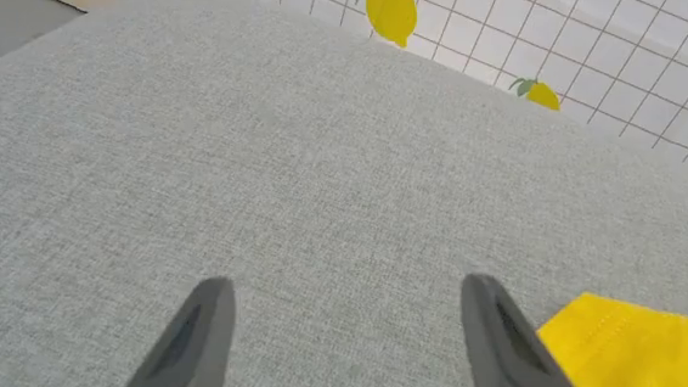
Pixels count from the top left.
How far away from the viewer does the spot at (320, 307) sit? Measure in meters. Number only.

0.204

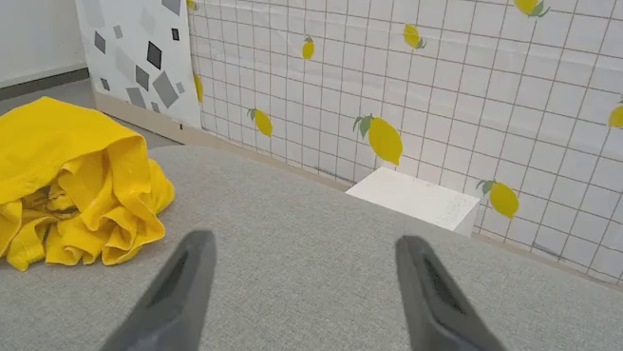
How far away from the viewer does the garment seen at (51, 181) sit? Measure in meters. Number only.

0.355

